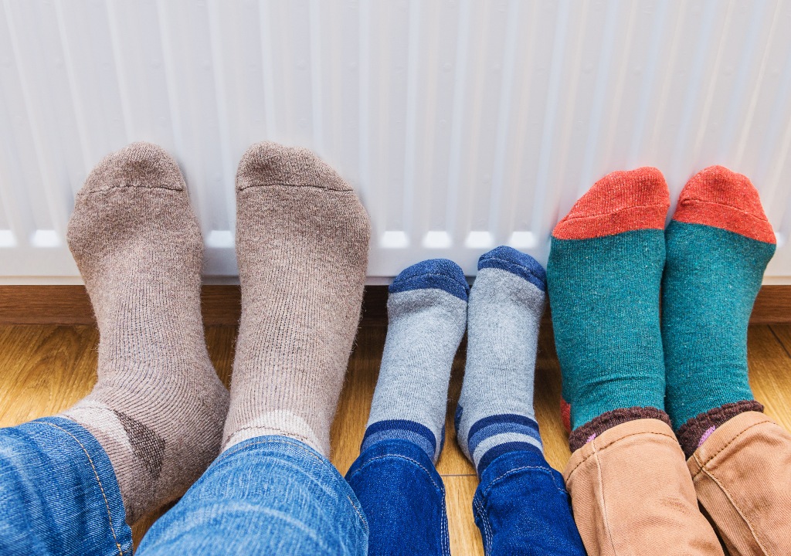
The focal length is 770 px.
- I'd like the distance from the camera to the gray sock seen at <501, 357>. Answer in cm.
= 55.5
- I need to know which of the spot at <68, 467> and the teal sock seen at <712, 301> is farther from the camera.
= teal sock seen at <712, 301>
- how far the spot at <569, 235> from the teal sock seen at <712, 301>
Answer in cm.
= 11.1
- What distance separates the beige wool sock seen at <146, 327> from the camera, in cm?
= 50.6
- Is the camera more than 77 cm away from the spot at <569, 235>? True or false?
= False
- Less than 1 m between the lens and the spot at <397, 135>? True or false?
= True
